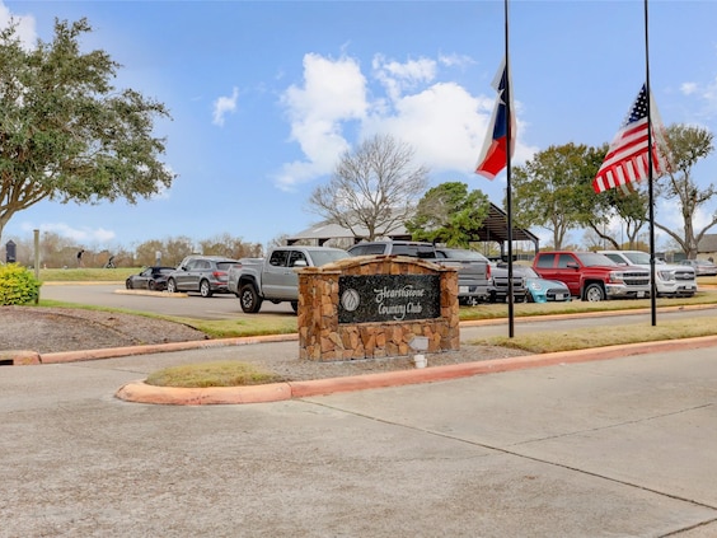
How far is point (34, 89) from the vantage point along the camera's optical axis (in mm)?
28168

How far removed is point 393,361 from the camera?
10.1 m

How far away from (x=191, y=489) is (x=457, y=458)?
6.70ft

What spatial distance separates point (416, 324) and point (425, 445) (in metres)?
4.65

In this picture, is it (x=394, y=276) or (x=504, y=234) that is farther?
(x=504, y=234)

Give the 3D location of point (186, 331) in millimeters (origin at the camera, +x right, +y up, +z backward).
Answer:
(-3431, -1241, -14392)

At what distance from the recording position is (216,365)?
929 cm

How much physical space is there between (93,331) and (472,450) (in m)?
10.0

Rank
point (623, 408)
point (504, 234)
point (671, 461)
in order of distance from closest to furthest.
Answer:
point (671, 461)
point (623, 408)
point (504, 234)

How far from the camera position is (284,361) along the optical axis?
9953 mm

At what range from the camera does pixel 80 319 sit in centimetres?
1463

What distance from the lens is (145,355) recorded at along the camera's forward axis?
12503mm

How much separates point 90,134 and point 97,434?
27016 mm

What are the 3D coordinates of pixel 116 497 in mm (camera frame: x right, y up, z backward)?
(-1539, -1454, -4593)

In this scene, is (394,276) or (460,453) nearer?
(460,453)

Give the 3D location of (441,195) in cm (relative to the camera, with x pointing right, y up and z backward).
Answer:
(611, 541, -5286)

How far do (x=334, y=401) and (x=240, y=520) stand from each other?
390 centimetres

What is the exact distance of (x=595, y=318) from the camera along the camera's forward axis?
19.7 m

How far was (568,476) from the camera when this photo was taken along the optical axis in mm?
5142

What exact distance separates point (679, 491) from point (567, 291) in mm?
19666

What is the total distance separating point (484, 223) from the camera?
56806 millimetres

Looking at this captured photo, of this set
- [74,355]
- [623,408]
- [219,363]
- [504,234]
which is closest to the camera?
[623,408]
